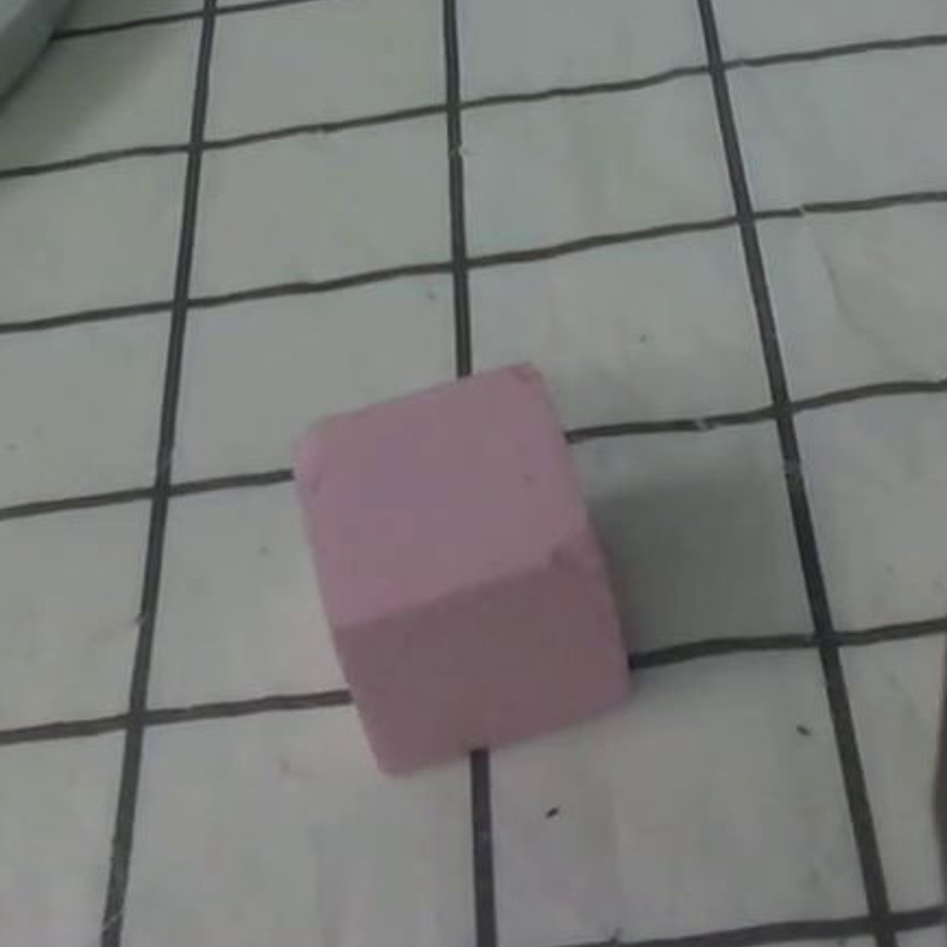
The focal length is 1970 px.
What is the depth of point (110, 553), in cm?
29.7
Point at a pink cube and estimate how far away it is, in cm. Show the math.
Position in the image: (465, 588)
Edges: (408, 395), (510, 740)
Size in pixels = √((510 - 408)² + (740 - 395)²) = 360 px
True size ≈ 4.7 cm
Distance = focal length · true size / size in pixels = 1970 · 4.7 / 360 = 25.7 cm
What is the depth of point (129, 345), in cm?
32.7
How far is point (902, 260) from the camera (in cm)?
31.1
